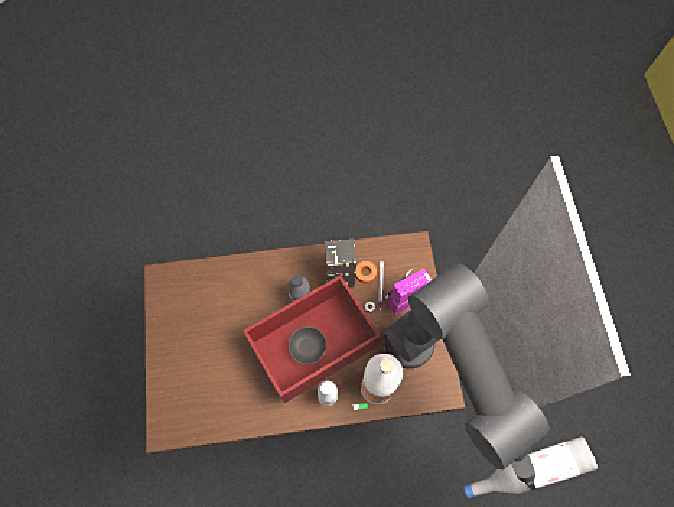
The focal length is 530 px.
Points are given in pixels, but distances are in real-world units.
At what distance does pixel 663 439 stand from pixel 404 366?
141.3 cm

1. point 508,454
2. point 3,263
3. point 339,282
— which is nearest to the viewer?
point 508,454

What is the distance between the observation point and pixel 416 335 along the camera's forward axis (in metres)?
1.229

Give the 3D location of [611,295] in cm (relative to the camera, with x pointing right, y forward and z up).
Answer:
(123.4, 236.6, -19.0)

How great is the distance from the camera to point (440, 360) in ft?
4.815

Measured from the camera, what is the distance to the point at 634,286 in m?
2.383

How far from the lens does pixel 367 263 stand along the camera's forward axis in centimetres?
156.4

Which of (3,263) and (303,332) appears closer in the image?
(303,332)

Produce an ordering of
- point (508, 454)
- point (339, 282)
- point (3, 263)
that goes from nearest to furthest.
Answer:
point (508, 454)
point (339, 282)
point (3, 263)

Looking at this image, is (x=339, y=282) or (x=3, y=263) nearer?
(x=339, y=282)

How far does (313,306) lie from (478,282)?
616mm

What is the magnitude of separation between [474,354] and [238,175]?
186.9 centimetres

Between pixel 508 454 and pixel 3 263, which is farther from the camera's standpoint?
pixel 3 263

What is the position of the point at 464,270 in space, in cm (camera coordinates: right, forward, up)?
(24.7, 102.7, -3.4)

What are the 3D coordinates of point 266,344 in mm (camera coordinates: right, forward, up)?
(-199, 1483, -257)

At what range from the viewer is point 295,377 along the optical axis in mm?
1445

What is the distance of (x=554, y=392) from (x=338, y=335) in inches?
24.63

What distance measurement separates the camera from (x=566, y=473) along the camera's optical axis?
3.851ft

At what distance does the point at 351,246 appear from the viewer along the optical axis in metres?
1.392

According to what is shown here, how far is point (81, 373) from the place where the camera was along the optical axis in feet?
7.300

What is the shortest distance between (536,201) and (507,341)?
0.555m

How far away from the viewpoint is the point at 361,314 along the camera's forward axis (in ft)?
4.635

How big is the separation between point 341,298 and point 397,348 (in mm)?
252
